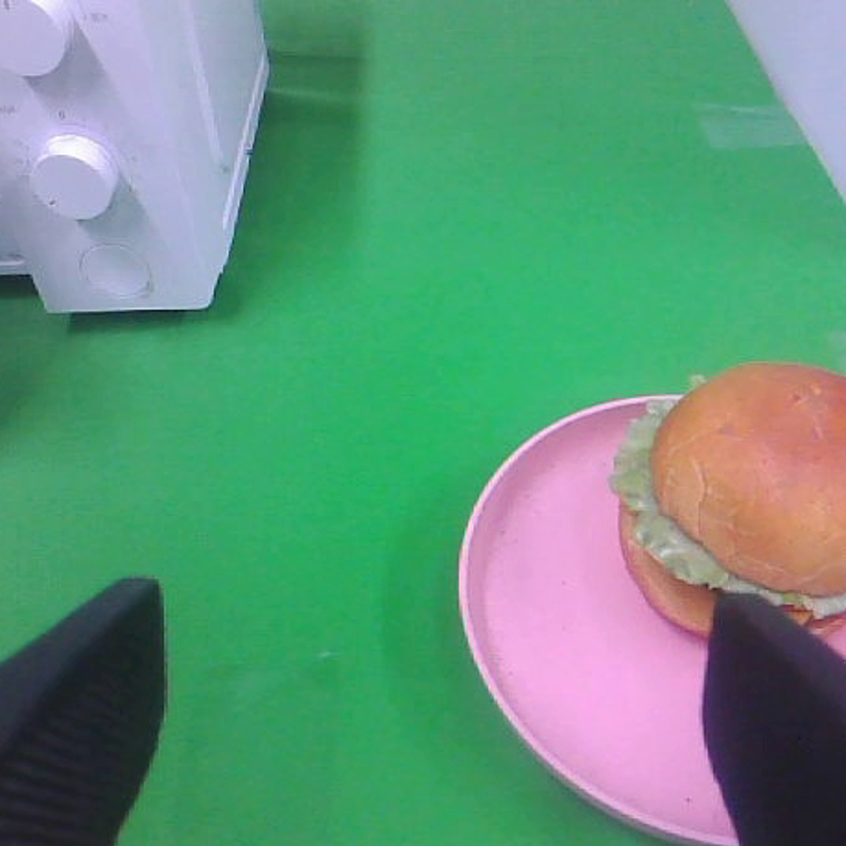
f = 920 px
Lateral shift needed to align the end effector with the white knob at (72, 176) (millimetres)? left: 164 mm
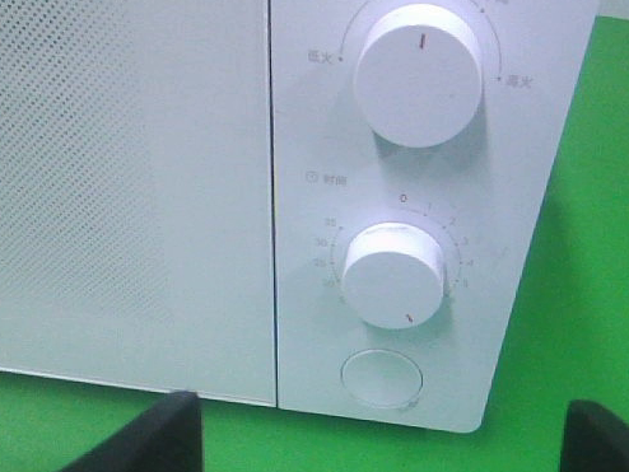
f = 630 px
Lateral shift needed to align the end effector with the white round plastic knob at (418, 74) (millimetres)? right: 10 mm
